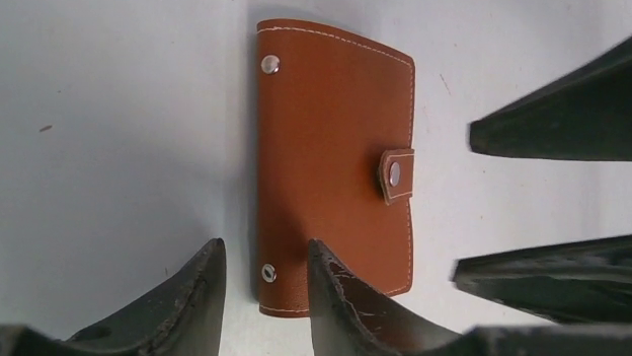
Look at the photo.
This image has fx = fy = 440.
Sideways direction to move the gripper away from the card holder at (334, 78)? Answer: left
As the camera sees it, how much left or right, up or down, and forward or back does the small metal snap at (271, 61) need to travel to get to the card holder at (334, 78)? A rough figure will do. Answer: right: 23 millimetres / down: 3 millimetres / forward: 10 millimetres
